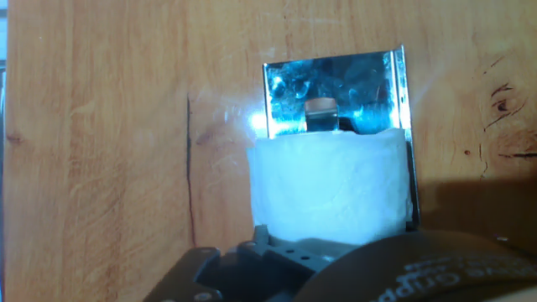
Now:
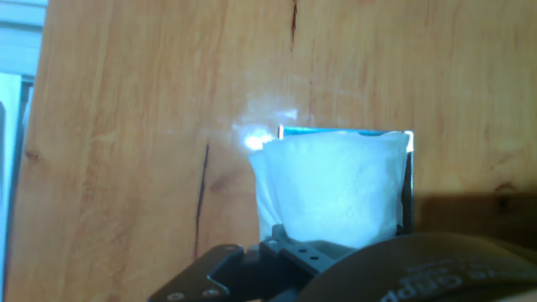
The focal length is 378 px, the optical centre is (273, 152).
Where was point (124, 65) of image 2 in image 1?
[93, 32]
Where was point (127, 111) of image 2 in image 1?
[102, 78]
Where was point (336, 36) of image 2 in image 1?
out of view
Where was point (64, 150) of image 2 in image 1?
[44, 128]
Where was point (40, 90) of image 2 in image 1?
[13, 71]
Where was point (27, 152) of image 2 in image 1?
[8, 136]
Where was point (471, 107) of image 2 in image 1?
[454, 13]
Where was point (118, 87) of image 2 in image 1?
[90, 55]
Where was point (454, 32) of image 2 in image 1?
out of view
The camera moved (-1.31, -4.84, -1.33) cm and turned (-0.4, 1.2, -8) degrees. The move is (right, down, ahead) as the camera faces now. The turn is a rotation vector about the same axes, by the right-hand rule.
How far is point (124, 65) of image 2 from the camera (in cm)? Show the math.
Match in image 1: (93, 32)
Lens distortion: small
Without the rotation = (93, 32) rotated by (0.4, -1.2, 8) degrees = (102, 3)
Parallax in y = 3 - 65 = -62 px
Pixels from centre = 3 - 152 = -149 px
Depth = (focal length × move down - pixels from centre × move ahead) / parallax = (378 × (-4.84) - (-149) × (-1.33)) / (-62) = (-1829.52 - 198.17) / (-62) = -2027.69 / (-62) = 32.7 cm
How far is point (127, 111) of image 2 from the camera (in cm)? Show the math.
Match in image 1: (102, 78)
Lens distortion: small
Without the rotation = (102, 78) rotated by (0.4, -1.2, 8) degrees = (104, 51)
Parallax in y = 51 - 111 = -60 px
Pixels from centre = 51 - 152 = -101 px
Depth = (focal length × move down - pixels from centre × move ahead) / parallax = (378 × (-4.84) - (-101) × (-1.33)) / (-60) = (-1829.52 - 134.33) / (-60) = -1963.85 / (-60) = 32.7 cm
